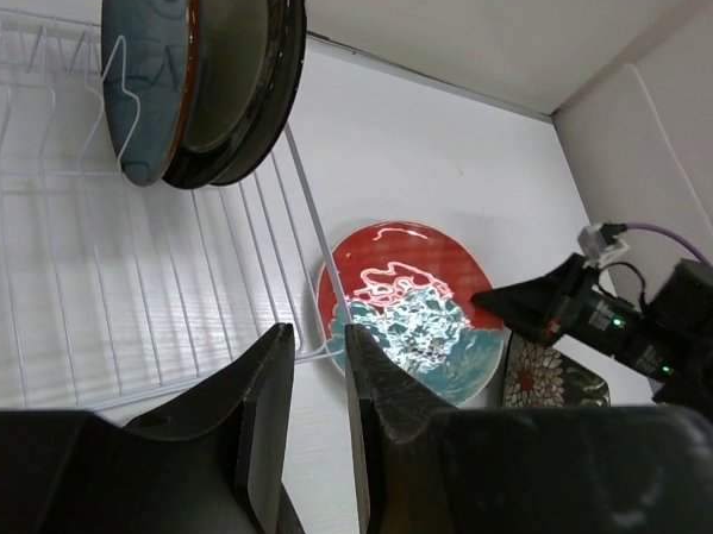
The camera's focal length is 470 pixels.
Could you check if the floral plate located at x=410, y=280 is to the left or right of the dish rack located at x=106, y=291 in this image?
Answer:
right
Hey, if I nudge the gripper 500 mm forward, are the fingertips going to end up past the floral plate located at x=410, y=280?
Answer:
yes
